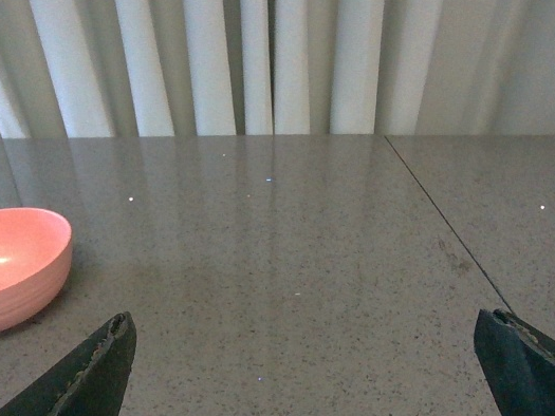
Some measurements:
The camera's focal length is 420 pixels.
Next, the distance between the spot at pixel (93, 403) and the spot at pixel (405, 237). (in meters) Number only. 0.398
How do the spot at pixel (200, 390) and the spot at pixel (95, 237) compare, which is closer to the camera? spot at pixel (200, 390)
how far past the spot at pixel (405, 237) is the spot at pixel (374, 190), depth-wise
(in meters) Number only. 0.098
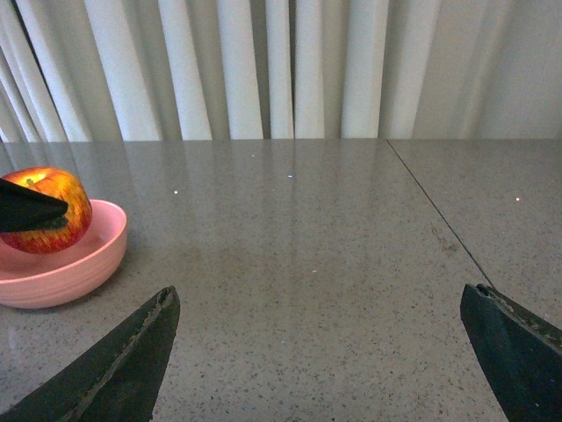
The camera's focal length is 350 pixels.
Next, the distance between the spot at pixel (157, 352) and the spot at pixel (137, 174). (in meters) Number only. 0.544
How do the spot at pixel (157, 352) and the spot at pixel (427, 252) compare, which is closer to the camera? spot at pixel (157, 352)
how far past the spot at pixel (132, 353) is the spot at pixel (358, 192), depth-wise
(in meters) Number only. 0.433
